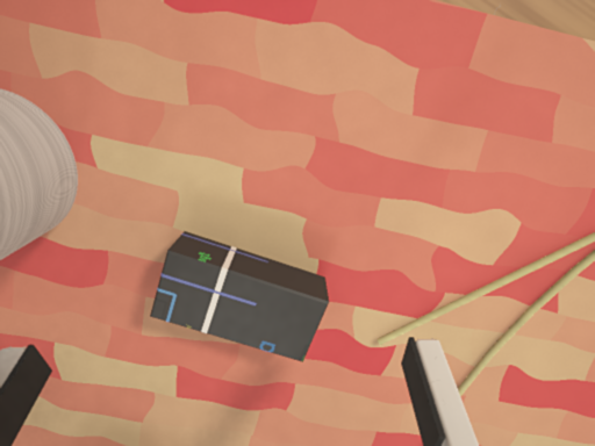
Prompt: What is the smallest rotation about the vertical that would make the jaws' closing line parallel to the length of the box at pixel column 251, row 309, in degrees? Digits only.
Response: 20

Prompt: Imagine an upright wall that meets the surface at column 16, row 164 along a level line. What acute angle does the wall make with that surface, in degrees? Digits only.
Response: 3

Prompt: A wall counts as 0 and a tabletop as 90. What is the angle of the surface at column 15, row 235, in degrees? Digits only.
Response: 3

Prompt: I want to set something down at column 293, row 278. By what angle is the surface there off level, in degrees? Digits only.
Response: 90

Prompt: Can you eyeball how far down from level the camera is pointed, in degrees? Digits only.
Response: 72

